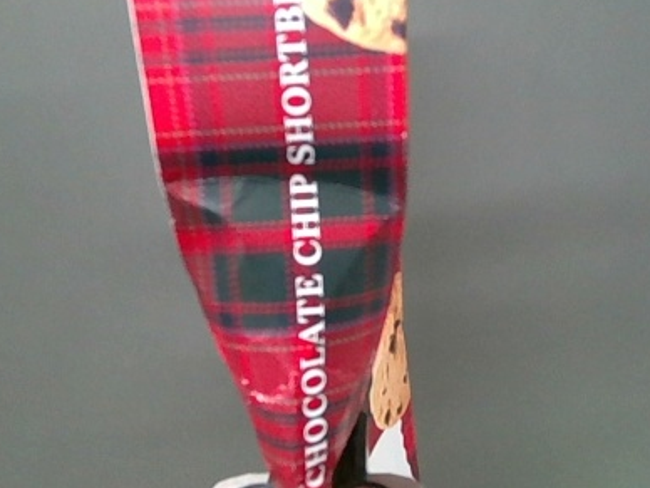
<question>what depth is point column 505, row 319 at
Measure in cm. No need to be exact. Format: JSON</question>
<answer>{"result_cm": 34}</answer>
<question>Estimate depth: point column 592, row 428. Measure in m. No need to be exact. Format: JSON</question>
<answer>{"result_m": 0.37}</answer>
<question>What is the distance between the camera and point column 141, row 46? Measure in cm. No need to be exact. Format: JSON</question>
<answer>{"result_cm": 9}</answer>
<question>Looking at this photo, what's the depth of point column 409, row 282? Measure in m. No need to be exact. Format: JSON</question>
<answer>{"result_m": 0.33}</answer>
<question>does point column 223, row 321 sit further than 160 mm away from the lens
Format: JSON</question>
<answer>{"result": false}</answer>
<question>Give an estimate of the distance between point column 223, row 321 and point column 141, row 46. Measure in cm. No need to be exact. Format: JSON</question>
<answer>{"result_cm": 4}</answer>
